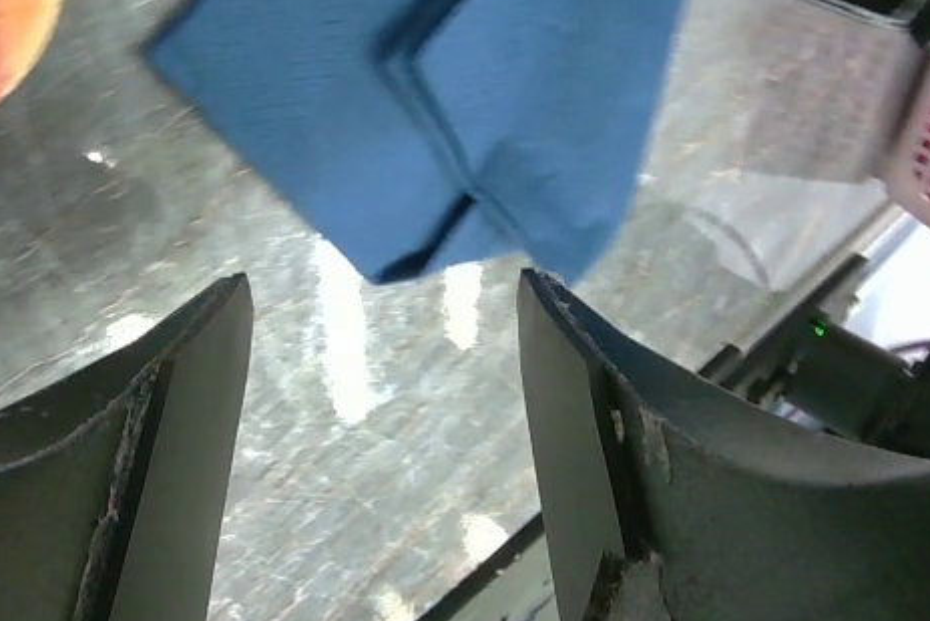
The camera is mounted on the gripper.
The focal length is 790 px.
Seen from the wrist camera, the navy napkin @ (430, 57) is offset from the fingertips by 0.4 in to the right.
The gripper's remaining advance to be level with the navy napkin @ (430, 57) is 2.2 in.
